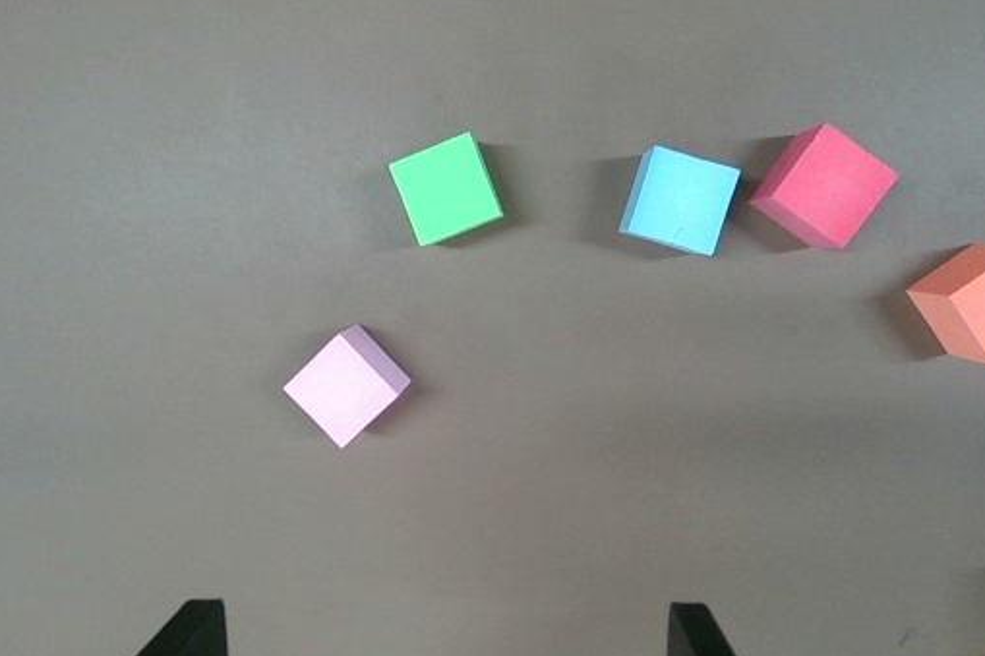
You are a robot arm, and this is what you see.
If someone pokes the left side of the green block at (442, 180) from the camera's perspective, does it slide farther or closer with respect to the pink cube at (825, 184)?
Closer.
If a scanner bar swept this photo starting at its right side, which would it pass over sooner, the pink cube at (825, 184) or the green block at (442, 180)?
The pink cube.
